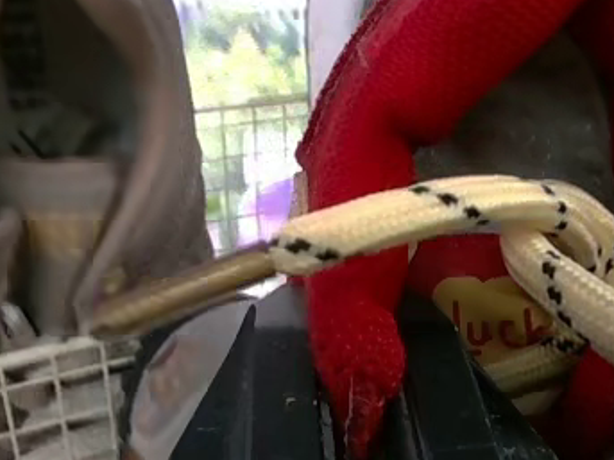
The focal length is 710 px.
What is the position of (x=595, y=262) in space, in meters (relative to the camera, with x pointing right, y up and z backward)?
(0.031, -0.003, -0.077)

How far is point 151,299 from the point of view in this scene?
0.083 meters

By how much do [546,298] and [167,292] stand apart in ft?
0.135

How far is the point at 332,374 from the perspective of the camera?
2.67 inches

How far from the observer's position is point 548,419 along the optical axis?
0.079 metres

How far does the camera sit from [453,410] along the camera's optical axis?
66 mm

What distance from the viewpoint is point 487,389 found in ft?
0.228

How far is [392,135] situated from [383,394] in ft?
0.088

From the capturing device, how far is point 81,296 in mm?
142

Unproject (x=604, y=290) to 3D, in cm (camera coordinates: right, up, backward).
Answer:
(2.9, -0.6, -7.1)

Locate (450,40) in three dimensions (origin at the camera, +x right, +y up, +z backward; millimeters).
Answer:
(14, 19, -72)

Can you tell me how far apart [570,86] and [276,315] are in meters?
0.045

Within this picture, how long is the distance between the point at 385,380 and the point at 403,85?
0.030m

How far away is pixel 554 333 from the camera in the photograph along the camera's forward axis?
7.8 centimetres

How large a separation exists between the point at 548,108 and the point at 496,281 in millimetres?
24

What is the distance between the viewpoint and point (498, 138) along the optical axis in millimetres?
89

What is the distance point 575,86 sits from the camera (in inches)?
3.40

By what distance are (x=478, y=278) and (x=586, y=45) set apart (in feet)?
0.096
